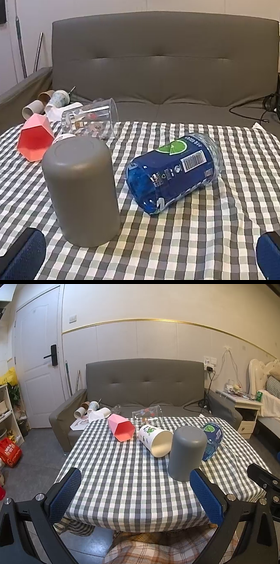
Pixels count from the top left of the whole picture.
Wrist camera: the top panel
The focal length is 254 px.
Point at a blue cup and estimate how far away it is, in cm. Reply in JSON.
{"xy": [173, 168], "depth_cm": 27.7}
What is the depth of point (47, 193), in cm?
33.2
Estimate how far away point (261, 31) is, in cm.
101.6
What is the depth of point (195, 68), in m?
1.131
